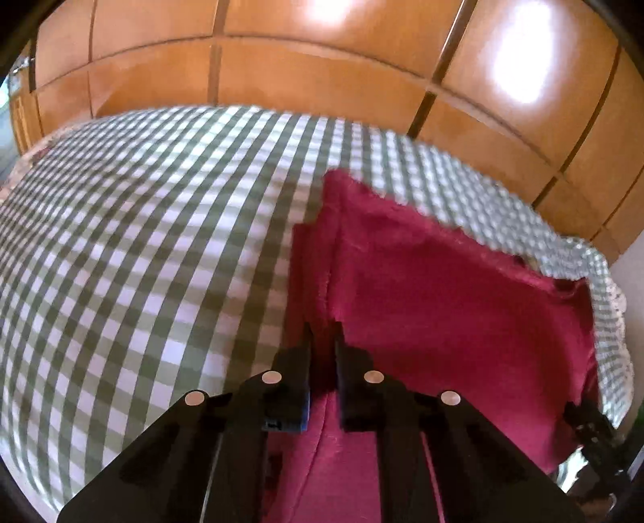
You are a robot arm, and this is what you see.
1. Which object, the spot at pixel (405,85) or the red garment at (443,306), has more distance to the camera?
The spot at pixel (405,85).
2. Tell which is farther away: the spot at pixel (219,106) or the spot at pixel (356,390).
The spot at pixel (219,106).
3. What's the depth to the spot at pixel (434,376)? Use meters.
0.146 metres.
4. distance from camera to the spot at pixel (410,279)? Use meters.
0.188 metres.
